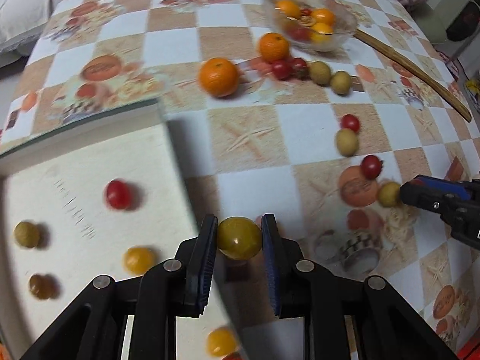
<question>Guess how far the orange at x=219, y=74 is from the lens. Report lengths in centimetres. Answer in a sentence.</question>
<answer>In camera coordinates, the orange at x=219, y=74 has a depth of 19.6 cm.</answer>
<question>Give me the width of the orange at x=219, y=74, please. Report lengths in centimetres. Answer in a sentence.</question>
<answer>The orange at x=219, y=74 has a width of 3.7 cm.</answer>
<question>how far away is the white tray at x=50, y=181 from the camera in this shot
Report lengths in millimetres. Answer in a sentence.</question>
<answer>Along the camera's viewing axis, the white tray at x=50, y=181 is 162 mm out.</answer>
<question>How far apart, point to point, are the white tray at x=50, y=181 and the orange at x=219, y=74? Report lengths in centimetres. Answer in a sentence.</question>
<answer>The Euclidean distance from the white tray at x=50, y=181 to the orange at x=219, y=74 measures 18.4 cm.</answer>
